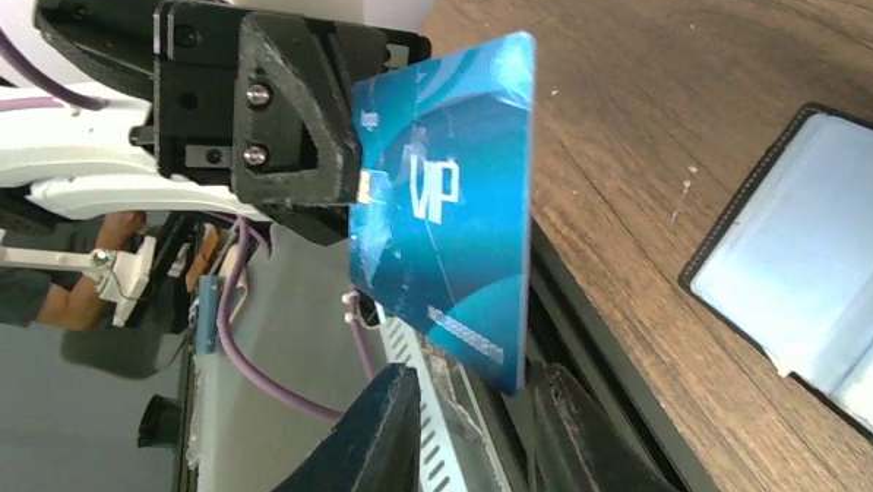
Relative to the jaws, the side-to-side position of the blue VIP credit card is 6 mm left.
The gripper's remaining advance to be level with the blue VIP credit card is 23 mm.
From the wrist cam's viewpoint, getting the tool on the blue VIP credit card means going up.
